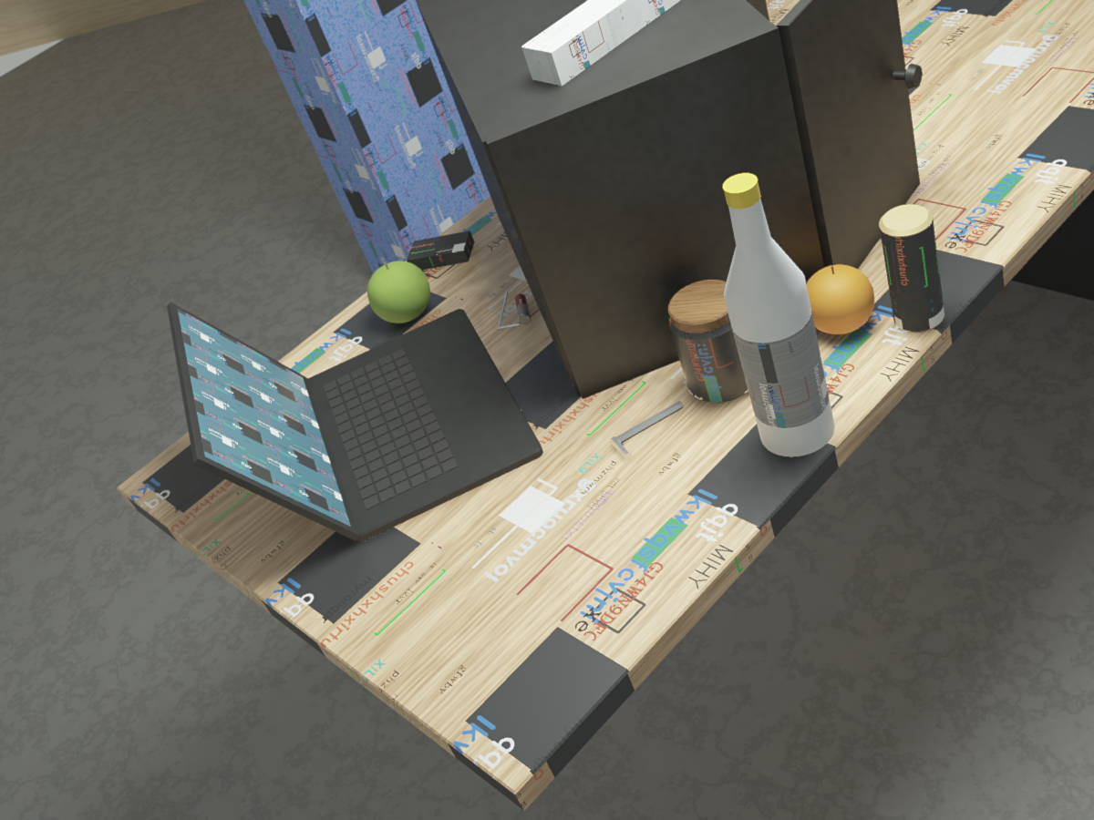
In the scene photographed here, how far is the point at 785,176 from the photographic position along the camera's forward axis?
130.3 cm

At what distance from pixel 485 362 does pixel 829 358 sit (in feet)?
1.354

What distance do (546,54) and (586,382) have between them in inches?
14.39

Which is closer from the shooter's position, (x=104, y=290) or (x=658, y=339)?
(x=658, y=339)

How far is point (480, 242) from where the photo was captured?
1738mm

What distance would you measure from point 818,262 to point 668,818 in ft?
2.691

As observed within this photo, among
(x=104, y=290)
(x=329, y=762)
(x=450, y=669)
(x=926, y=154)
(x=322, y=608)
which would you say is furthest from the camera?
(x=104, y=290)

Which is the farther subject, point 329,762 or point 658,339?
point 329,762

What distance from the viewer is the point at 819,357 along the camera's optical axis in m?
1.193

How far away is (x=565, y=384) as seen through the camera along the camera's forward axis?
144.1cm

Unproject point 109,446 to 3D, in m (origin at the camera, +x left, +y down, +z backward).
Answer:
(1.006, 0.085, -2.850)

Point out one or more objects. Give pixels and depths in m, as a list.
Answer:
- laptop (353, 423): 1.487 m
- can (912, 268): 1.268 m

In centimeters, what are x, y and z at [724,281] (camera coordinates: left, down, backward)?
(-19.5, -14.2, -136.3)

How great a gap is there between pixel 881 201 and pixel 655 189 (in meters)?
0.327

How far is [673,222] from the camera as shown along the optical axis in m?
1.304

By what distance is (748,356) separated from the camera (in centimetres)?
117.7

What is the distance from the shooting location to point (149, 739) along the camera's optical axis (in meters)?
2.128

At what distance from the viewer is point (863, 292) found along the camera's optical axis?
4.328 feet
